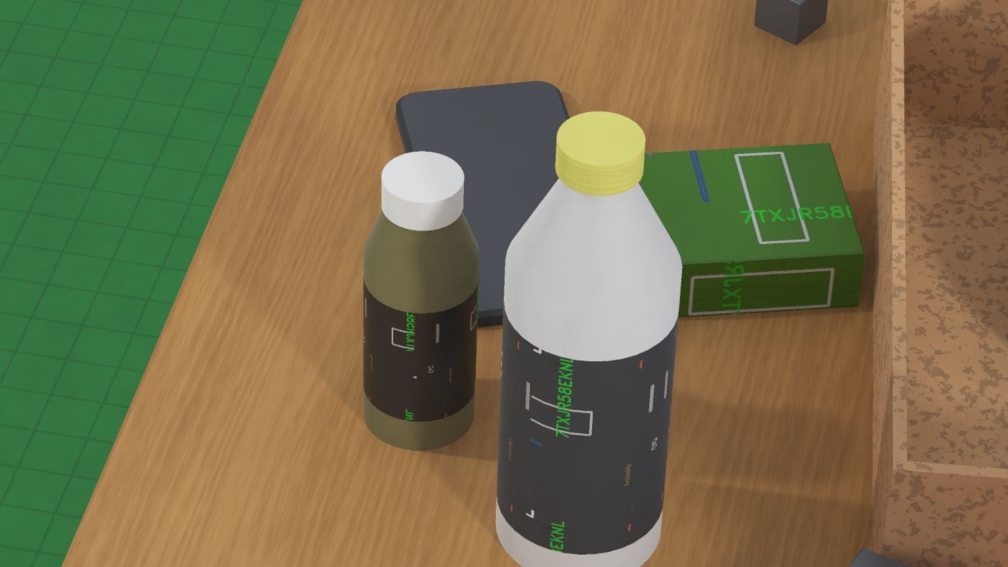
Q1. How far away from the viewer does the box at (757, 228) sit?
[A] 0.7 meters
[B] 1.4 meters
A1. [B] 1.4 meters

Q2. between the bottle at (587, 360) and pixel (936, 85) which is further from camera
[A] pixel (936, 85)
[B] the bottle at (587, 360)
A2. [A] pixel (936, 85)

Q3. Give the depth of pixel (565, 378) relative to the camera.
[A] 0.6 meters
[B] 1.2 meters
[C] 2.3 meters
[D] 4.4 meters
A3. [B] 1.2 meters

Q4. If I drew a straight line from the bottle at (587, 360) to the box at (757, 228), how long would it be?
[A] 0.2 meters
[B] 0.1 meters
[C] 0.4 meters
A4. [A] 0.2 meters

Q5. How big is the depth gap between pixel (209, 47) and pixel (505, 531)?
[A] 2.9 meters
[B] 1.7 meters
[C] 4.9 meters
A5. [B] 1.7 meters

